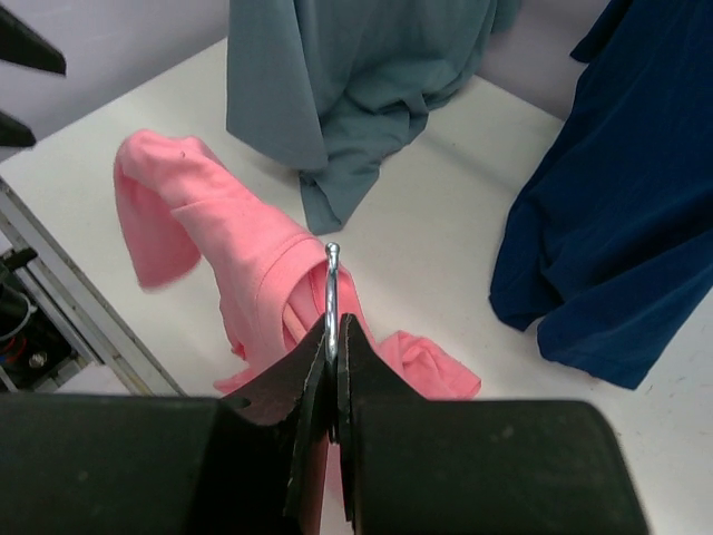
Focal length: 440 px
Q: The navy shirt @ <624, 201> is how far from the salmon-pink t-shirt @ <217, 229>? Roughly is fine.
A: About 35cm.
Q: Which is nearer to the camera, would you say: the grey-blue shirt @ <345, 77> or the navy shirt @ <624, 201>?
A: The navy shirt.
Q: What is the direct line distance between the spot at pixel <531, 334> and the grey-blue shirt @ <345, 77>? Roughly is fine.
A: About 44cm.
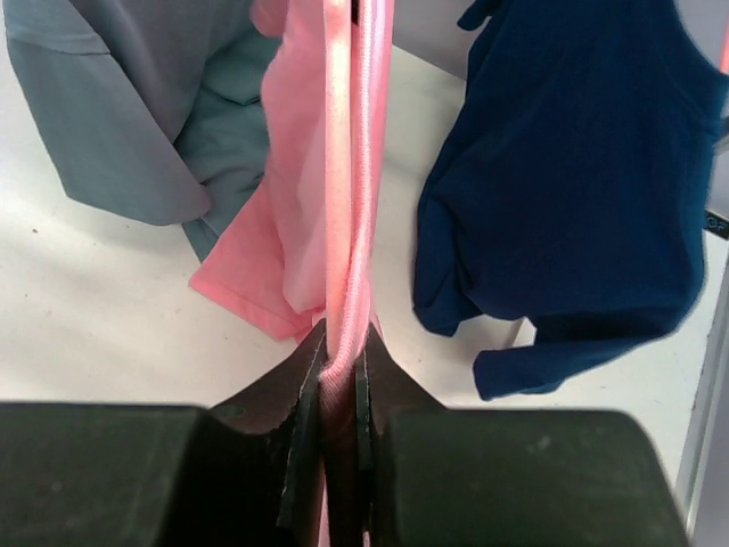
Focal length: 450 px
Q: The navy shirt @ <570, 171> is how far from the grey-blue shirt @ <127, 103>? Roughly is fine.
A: About 35cm.
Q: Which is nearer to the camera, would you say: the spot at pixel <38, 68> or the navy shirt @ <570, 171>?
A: The spot at pixel <38, 68>.
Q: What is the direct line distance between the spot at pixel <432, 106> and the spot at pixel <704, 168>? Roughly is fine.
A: About 46cm.
